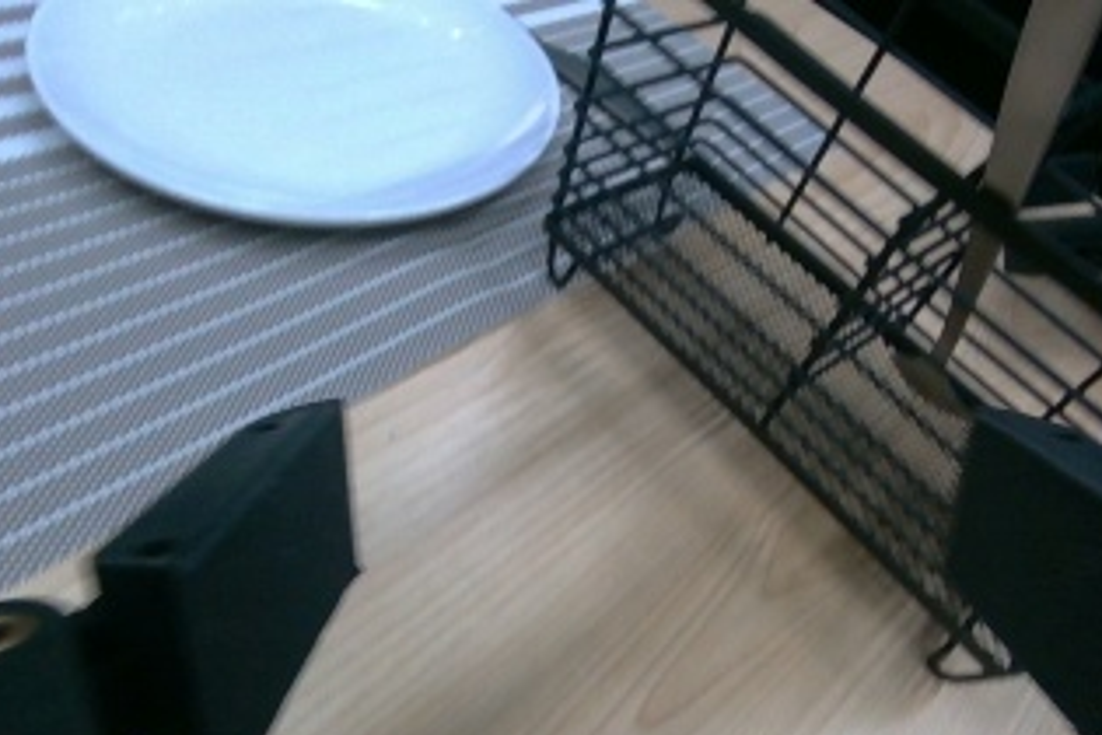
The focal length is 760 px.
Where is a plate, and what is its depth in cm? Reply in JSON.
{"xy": [285, 99], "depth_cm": 31.0}
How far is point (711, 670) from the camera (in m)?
0.22
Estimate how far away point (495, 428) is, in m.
0.25
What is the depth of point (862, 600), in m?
0.24
